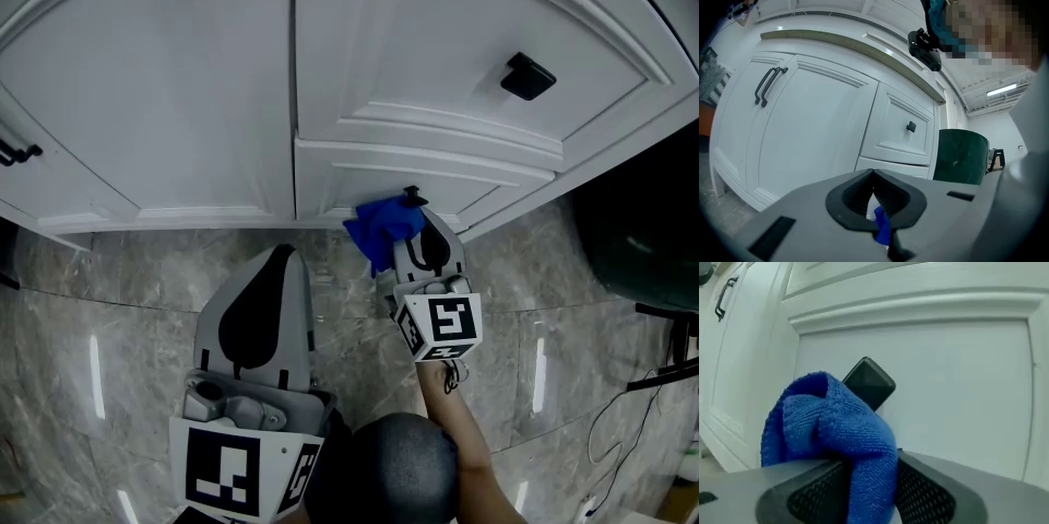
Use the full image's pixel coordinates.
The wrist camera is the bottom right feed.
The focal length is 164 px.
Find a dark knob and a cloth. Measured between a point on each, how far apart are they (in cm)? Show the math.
Dark knob: pixel (869, 381), depth ~ 9.9 cm
Cloth: pixel (837, 443), depth ~ 8.0 cm
Gap in the image plane ~ 3.5 cm
Depth gap = 9.9 - 8.0 = 1.9 cm
Straight-line distance = sqrt(gap in the image plane**2 + depth gap**2) = sqrt(3.5**2 + 1.9**2) = 4.0 cm
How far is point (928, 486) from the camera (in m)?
0.064
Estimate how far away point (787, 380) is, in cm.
15.5
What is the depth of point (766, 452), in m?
0.087
